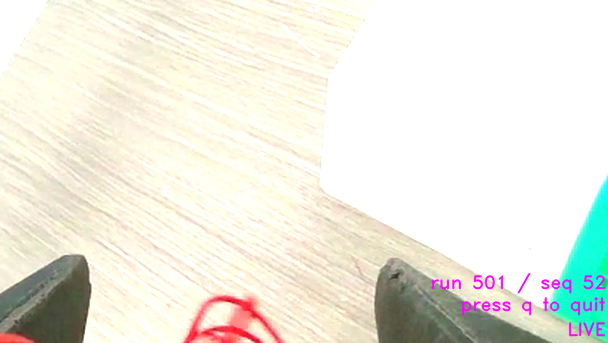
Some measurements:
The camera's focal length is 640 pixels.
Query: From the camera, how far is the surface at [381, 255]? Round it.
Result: 34 cm.
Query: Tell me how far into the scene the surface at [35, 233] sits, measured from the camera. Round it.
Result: 44 cm.
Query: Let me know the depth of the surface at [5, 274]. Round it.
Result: 43 cm.
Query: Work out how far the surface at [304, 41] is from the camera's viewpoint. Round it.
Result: 41 cm.
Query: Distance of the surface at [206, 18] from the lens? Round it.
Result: 45 cm.
